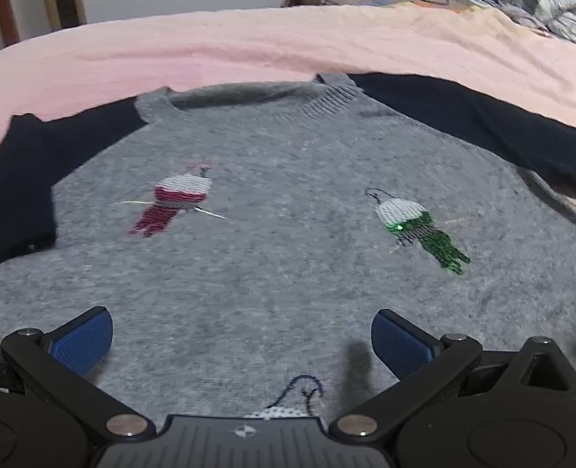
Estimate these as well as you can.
lens-to-spot at pixel [400, 392] distance: 7 cm
the small grey sweater at [259, 245] depth from viewpoint: 21 cm
larger camera distance the spot at pixel [396, 191] or the pink bedsheet at [195, 40]: the pink bedsheet at [195, 40]
lens-to-spot at pixel [410, 258] distance: 20 cm
the spot at pixel [137, 116]/the spot at pixel [99, 52] closer to camera: the spot at pixel [137, 116]
the spot at pixel [258, 62] z distance from camera: 38 cm
the spot at pixel [194, 162] depth: 26 cm
